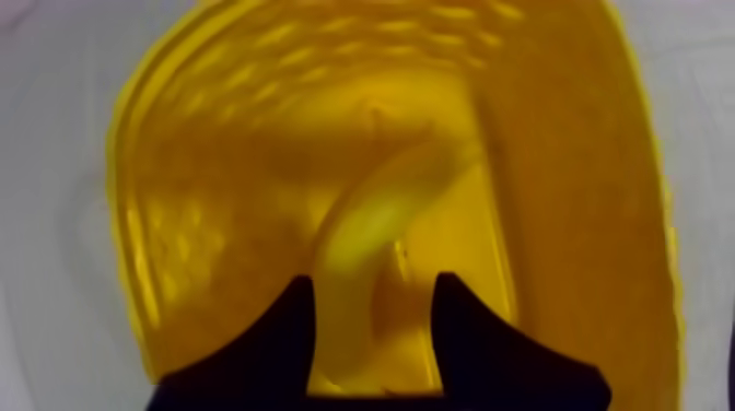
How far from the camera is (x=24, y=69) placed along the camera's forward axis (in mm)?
279

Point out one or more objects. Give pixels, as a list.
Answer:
- basket (570, 219)
- banana (366, 235)

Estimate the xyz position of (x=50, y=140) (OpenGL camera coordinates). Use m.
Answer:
(-0.260, 0.056, -0.272)

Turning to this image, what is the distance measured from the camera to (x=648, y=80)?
0.694ft

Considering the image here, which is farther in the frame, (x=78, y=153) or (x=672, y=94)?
(x=78, y=153)

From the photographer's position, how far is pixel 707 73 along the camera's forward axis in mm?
201

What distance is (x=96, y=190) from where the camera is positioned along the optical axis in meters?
0.27

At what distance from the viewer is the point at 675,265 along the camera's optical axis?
208 mm

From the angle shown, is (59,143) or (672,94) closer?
(672,94)

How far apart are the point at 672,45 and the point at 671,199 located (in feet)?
0.33

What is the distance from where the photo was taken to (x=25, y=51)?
0.28 m

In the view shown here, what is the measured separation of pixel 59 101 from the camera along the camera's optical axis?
0.27 meters

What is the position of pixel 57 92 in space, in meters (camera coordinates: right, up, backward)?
(-0.257, 0.097, -0.272)

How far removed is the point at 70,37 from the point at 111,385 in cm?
28.6

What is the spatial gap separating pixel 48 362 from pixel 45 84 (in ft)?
0.80

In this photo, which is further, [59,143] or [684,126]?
[59,143]

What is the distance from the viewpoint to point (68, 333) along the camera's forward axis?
0.27 m

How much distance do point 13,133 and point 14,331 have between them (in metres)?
0.19
